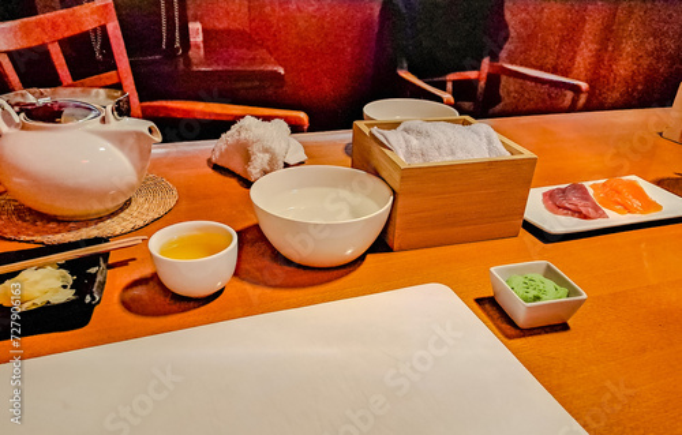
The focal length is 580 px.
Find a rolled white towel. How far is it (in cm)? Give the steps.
Position in the image: (441, 141)
Edges: (371, 131), (503, 146)
Apparent size = sqrt((503 - 371)^2 + (146 - 131)^2) = 133 px
Physical size ≈ 12.5 cm
Depth = focal length * physical size / apparent size = 580 * 12.5 / 133 = 54.5 cm
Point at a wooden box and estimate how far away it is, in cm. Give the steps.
Position in the image: (448, 191)
Edges: (353, 167), (524, 205)
Apparent size = sqrt((524 - 353)^2 + (205 - 167)^2) = 175 px
Physical size ≈ 16.0 cm
Depth = focal length * physical size / apparent size = 580 * 16.0 / 175 = 53.0 cm
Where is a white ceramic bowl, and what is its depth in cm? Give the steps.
Position in the image: (321, 212)
Edges: (254, 209), (388, 214)
Apparent size = sqrt((388 - 254)^2 + (214 - 209)^2) = 134 px
Physical size ≈ 12.3 cm
Depth = focal length * physical size / apparent size = 580 * 12.3 / 134 = 53.2 cm
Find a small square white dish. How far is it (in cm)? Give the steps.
Position in the image: (539, 307)
Edges: (491, 282), (579, 307)
Apparent size = sqrt((579 - 491)^2 + (307 - 282)^2) = 91 px
Physical size ≈ 6.9 cm
Depth = focal length * physical size / apparent size = 580 * 6.9 / 91 = 44.0 cm
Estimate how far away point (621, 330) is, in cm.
45.0
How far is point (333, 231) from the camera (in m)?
0.465
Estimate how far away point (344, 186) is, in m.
0.569
